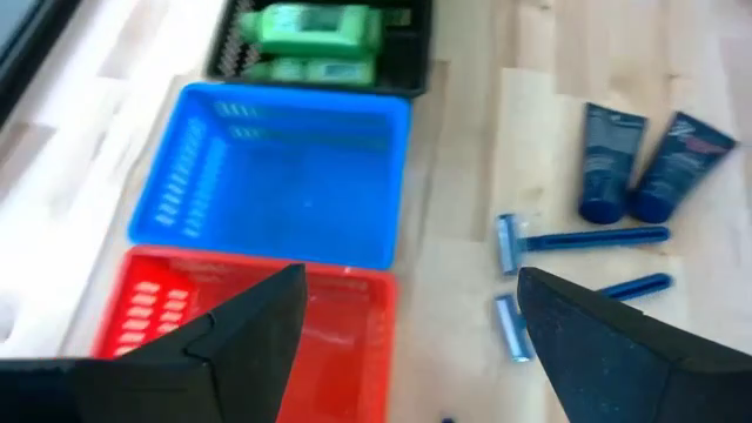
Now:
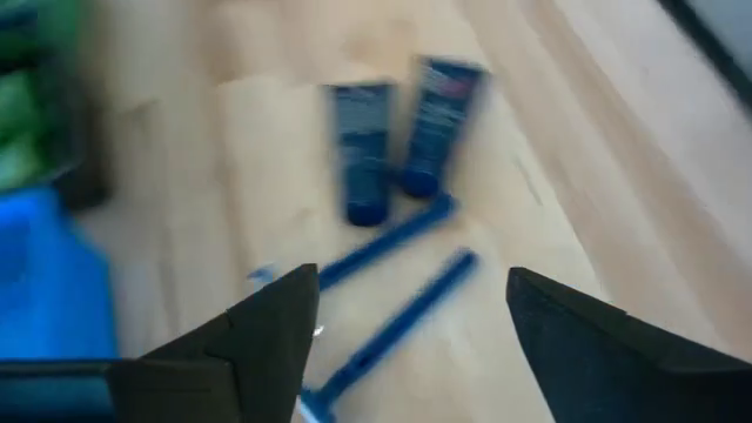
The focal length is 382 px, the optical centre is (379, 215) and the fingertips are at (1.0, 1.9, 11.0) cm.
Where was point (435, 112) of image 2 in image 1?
[680, 157]
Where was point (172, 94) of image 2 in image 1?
[462, 60]
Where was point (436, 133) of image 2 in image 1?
[677, 174]
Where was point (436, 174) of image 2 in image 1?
[668, 205]
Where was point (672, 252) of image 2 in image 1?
out of view
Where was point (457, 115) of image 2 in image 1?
[698, 167]
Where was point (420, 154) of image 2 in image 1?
[657, 184]
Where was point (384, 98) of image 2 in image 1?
[640, 130]
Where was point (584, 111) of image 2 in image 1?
out of view
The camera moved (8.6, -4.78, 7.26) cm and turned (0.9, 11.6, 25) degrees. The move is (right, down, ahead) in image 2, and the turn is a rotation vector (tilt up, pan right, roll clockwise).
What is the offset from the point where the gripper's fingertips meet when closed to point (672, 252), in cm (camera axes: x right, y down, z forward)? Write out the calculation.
Same point in image 1: out of view, so can't triangulate
Depth ≈ 21.0 cm
Right of the camera ≈ 16.4 cm
Down from the camera ≈ 2.0 cm
Offset = (right, down, depth) - fingertips = (16.4, 2.0, 21.0) - (1.0, 1.9, 11.0) = (15.4, 0.1, 10.0) cm
Between the fingers? no
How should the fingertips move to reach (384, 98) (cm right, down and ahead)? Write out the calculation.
Same point in image 1: (640, 130)
Lens distortion: small
Without the rotation = (640, 130) rotated by (-0.9, -11.6, -25) degrees = (489, 67)
Shift in x = 489 - 384 = 105 px
Pixels from centre = 489 - 379 = 110 px
Depth = (focal length · move right - pixels from centre · move ahead) / shift = (382 · 8.6 - 110 · 7.26) / 105 = (3285.2 - 798.6) / 105 = 2486.6 / 105 = 23.7 cm
Right of the camera = (x - centre x) · depth / focal length = (384 - 379) · 23.7 / 382 = 0.3 cm
Down from the camera = (y - centre y) · depth / focal length = (98 - 215) · 23.7 / 382 = -7.3 cm
Offset = (right, down, depth) - fingertips = (0.3, -7.3, 23.7) - (1.0, 1.9, 11.0) = (-0.7, -9.2, 12.7) cm
Between the fingers? no
